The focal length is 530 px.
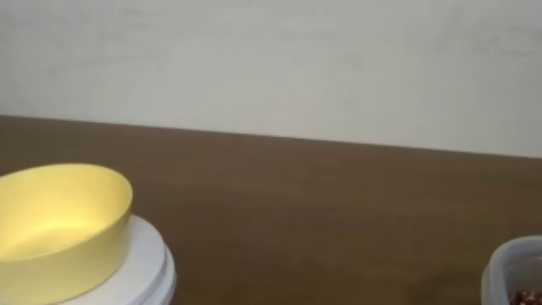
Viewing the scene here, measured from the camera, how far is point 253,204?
50.5 cm

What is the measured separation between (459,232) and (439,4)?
23.6 centimetres

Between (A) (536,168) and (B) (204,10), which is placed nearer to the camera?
(A) (536,168)

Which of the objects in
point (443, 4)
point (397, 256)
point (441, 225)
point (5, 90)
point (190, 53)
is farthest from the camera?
point (5, 90)

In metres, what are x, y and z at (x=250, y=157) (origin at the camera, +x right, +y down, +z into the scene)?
(-0.023, 0.006, 0.604)

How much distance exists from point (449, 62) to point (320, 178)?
18.3cm

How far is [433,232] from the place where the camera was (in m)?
0.456

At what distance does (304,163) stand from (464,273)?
0.230 m

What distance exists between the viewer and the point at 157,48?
0.649 metres

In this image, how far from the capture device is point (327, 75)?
610 mm

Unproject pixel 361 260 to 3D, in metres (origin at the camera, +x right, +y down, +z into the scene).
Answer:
(0.072, 0.086, 0.420)

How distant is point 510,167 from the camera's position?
56.7 cm

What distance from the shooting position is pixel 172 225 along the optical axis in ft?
1.552

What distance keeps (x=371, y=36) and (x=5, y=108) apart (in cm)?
51.8

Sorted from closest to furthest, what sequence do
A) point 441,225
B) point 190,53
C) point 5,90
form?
1. point 441,225
2. point 190,53
3. point 5,90

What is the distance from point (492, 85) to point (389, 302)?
0.986ft

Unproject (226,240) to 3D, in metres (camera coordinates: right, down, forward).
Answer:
(-0.039, 0.076, 0.451)

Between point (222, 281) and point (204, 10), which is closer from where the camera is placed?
point (222, 281)

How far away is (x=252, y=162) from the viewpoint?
595 millimetres

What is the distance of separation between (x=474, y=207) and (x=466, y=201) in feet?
0.039

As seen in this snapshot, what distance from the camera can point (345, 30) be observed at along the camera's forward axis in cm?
58.2

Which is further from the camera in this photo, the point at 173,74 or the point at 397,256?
the point at 173,74

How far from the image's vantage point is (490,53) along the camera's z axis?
1.812 ft
